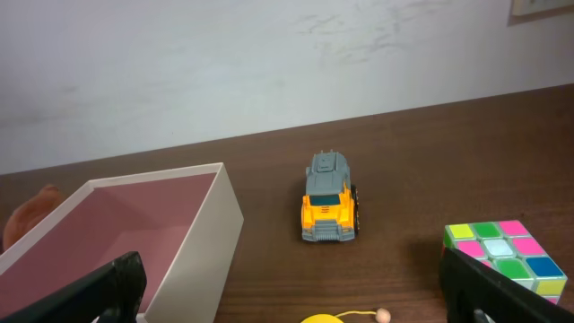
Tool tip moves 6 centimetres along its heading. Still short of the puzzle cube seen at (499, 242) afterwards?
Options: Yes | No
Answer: Yes
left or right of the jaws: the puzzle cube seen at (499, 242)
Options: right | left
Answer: right
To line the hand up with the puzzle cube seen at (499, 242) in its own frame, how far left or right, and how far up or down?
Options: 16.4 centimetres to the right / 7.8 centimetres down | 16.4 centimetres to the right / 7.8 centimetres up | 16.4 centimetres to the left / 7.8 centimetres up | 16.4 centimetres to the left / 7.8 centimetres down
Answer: 16.4 centimetres to the right / 7.8 centimetres down
